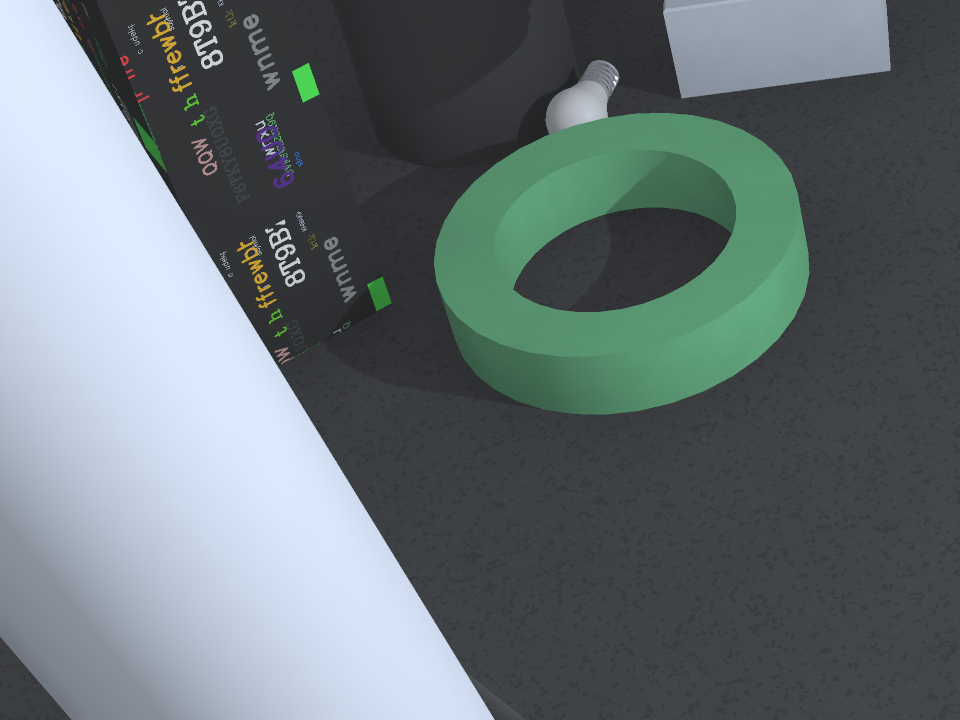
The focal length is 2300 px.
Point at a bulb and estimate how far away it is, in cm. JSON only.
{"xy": [583, 98], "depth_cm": 76.7}
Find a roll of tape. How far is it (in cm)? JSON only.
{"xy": [649, 335], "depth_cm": 66.8}
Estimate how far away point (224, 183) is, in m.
0.687
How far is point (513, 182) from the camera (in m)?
0.736
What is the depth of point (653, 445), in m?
0.669
